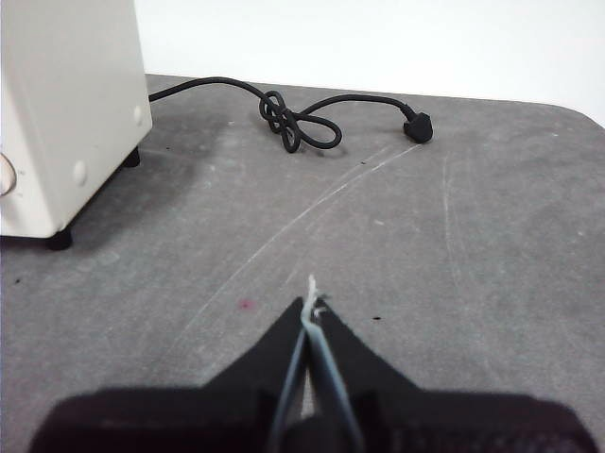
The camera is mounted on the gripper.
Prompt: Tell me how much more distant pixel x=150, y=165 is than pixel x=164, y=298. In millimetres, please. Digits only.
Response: 158

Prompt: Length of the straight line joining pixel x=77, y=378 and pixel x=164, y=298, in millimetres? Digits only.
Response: 71

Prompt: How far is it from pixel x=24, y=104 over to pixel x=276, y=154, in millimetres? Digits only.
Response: 278

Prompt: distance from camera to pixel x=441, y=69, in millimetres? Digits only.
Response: 699

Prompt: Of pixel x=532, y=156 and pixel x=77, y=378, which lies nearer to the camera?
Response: pixel x=77, y=378

